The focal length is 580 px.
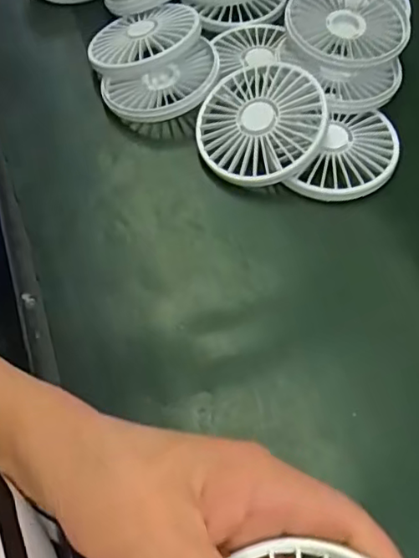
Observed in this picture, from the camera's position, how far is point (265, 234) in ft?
1.206

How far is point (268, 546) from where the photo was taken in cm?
20.2

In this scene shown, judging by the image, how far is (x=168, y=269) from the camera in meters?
0.360

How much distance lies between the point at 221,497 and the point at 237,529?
12mm

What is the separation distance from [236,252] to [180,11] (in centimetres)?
21.5

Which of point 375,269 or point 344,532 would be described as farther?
point 375,269

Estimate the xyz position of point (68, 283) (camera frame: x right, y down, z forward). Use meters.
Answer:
(-0.086, 0.003, 0.352)

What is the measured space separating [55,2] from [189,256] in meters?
0.284

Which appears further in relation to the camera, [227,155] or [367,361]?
[227,155]

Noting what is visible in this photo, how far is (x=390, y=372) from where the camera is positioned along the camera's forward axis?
32.6 cm

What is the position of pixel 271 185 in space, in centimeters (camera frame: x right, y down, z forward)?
(4.1, -6.2, 38.3)

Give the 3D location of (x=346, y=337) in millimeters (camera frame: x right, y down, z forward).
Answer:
(76, 32, 331)

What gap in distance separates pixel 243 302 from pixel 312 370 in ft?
0.174

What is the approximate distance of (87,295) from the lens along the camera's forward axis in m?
0.347

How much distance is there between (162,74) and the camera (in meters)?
0.421

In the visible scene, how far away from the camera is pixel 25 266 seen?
0.364m

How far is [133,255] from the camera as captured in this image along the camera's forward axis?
0.365 meters

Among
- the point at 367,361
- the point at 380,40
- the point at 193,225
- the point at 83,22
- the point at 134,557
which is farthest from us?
the point at 83,22

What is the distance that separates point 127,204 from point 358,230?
148mm

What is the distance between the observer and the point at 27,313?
352mm

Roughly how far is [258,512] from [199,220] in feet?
0.698

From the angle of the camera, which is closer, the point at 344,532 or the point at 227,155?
the point at 344,532

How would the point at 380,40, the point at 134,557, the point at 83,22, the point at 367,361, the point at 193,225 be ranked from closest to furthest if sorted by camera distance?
the point at 134,557
the point at 367,361
the point at 193,225
the point at 380,40
the point at 83,22
